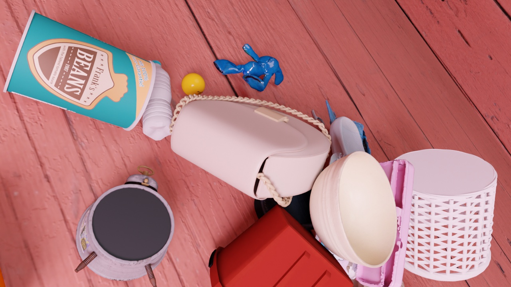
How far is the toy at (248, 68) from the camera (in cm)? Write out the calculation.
Opposite edges: (213, 62), (283, 78)
Real span ≈ 15.0 cm
Span in pixels = √((283 − 213)² + (78 − 62)²) = 72 px
Focal length ≈ 370 px
Distance = focal length × real span / span in pixels = 370 × 15.0 / 72 = 77.1 cm
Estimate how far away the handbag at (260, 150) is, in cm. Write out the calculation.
Opposite edges: (175, 105), (319, 173)
Real span ≈ 23.8 cm
Span in pixels = √((319 − 175)² + (173 − 105)²) = 159 px
Distance = focal length × real span / span in pixels = 370 × 23.8 / 159 = 55.4 cm
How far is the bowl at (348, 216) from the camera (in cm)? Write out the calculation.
Opposite edges: (357, 151), (357, 264)
Real span ≈ 15.5 cm
Span in pixels = 264 − 151 = 113 px
Distance = focal length × real span / span in pixels = 370 × 15.5 / 113 = 50.8 cm
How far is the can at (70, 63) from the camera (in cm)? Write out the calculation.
Opposite edges: (16, 51), (149, 97)
Real span ≈ 17.6 cm
Span in pixels = √((149 − 16)² + (97 − 51)²) = 141 px
Distance = focal length × real span / span in pixels = 370 × 17.6 / 141 = 46.2 cm
